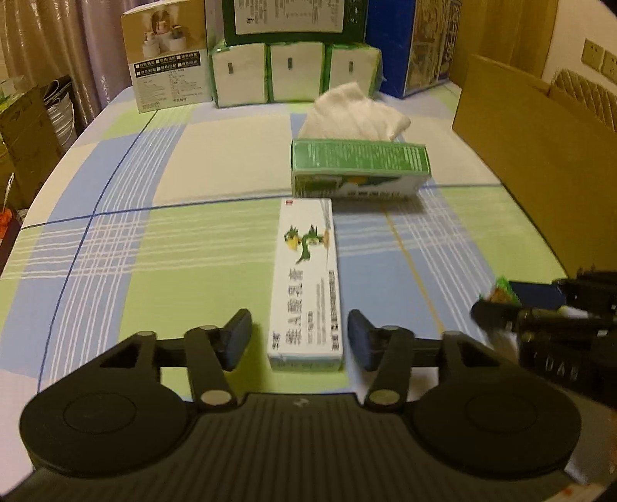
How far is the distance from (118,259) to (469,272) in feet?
0.949

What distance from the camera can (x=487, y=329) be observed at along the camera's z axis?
16.2 centimetres

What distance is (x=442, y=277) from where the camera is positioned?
0.203 m

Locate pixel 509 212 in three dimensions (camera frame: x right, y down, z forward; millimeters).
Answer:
(230, -36, 257)

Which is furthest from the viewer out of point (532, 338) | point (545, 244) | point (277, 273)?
point (545, 244)

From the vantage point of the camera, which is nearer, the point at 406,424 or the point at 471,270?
the point at 406,424

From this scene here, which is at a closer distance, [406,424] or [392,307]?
[406,424]

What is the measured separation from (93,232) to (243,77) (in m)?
0.286

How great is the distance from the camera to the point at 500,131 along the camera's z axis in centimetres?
27.2

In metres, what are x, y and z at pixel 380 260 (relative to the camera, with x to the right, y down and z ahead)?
(0.060, 0.012, 0.213)

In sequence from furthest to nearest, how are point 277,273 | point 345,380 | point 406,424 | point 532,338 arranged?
1. point 277,273
2. point 345,380
3. point 532,338
4. point 406,424

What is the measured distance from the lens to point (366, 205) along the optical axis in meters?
0.254

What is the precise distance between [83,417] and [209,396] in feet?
0.106

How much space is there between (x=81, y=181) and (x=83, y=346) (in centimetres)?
22.9

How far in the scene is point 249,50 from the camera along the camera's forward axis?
32.5cm

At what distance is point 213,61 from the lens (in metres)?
0.328

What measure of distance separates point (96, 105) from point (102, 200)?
4.406 feet

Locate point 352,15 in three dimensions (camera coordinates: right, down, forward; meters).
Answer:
(0.072, -0.323, 0.305)

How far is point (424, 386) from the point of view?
144 mm

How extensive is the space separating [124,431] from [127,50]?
0.483 meters

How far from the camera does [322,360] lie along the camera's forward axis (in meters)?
0.144

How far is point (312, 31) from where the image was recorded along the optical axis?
322 millimetres

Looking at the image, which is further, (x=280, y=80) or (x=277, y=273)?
(x=280, y=80)
